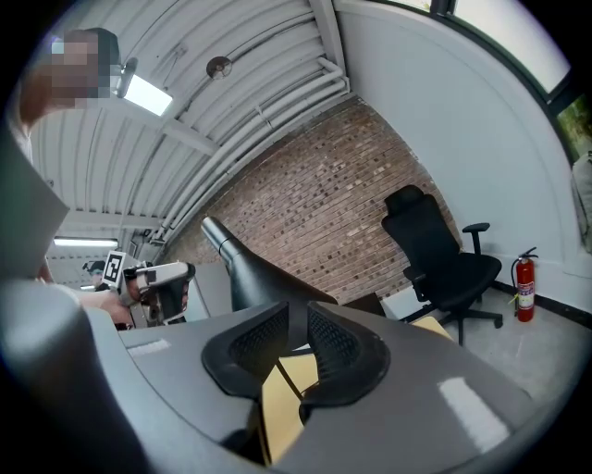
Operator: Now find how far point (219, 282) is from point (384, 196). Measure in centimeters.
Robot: 208.7
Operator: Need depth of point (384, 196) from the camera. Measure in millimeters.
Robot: 1205
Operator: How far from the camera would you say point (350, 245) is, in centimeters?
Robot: 130.8
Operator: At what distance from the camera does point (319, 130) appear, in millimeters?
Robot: 1428
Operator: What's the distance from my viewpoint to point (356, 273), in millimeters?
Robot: 1280
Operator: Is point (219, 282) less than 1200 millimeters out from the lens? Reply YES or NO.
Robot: NO.
